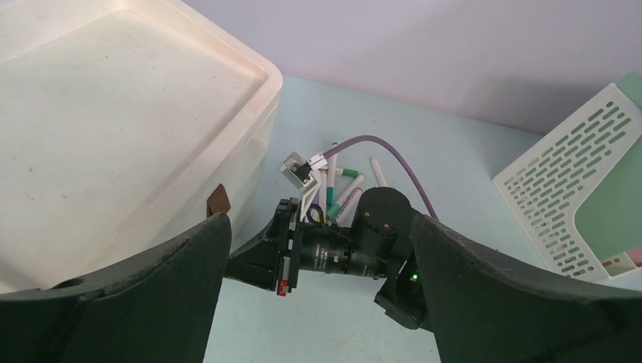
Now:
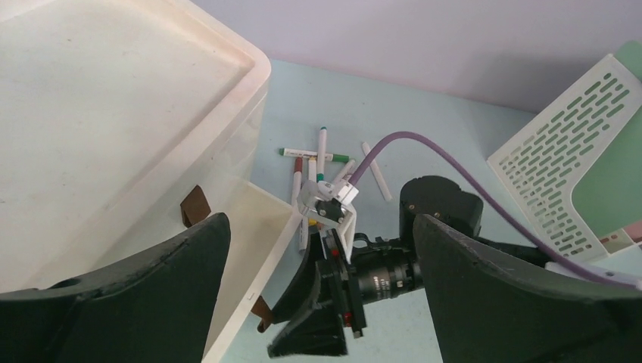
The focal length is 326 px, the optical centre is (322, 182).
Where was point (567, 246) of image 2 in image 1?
[569, 268]
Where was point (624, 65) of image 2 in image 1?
[626, 94]
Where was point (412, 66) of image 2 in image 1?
[422, 86]
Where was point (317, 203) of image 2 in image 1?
moved
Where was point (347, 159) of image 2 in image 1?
[357, 174]
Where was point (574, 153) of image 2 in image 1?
[577, 176]
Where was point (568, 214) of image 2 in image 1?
[571, 236]
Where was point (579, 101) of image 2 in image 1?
[583, 127]
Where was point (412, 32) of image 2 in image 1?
[423, 55]
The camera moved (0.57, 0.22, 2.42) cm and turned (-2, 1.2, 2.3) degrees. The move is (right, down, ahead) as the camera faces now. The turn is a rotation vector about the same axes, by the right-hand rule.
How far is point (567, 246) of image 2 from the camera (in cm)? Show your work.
Same point in image 1: (569, 268)
Lens distortion: small
With the camera's turn undone = (569, 268) rotated by (2, -1.2, -2.3) degrees = (559, 245)
Disparity in x = 559 - 567 = -8 px, too small to triangulate
Depth by eye ≈ 57.2 cm
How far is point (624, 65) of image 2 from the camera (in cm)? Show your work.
Same point in image 1: (626, 94)
Lens distortion: small
With the camera's turn undone = (626, 94) rotated by (2, -1.2, -2.3) degrees = (613, 72)
Disparity in x = 613 - 624 = -11 px
Pixels from centre = 613 - 322 = 291 px
Depth = (focal length · move right - pixels from centre · move ahead) / disparity = (326 · 0.57 - 291 · 2.42) / (-11) = (185.82 - 704.22) / (-11) = -518.4 / (-11) = 47.1 cm
